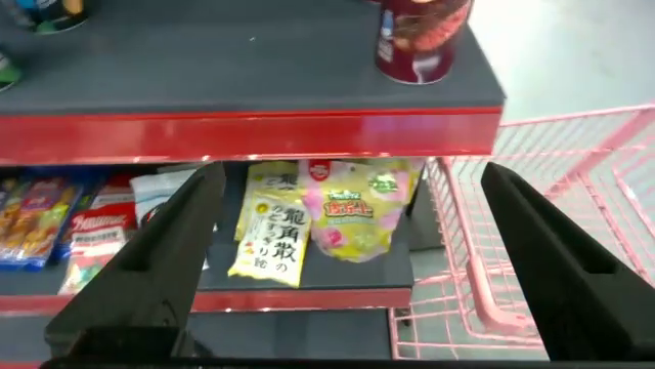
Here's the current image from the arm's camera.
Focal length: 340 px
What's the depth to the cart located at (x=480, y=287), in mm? roughly 384 mm
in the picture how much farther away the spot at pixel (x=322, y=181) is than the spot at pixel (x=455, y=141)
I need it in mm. roughly 254 mm
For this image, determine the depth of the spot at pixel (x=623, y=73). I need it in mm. roughly 1780 mm
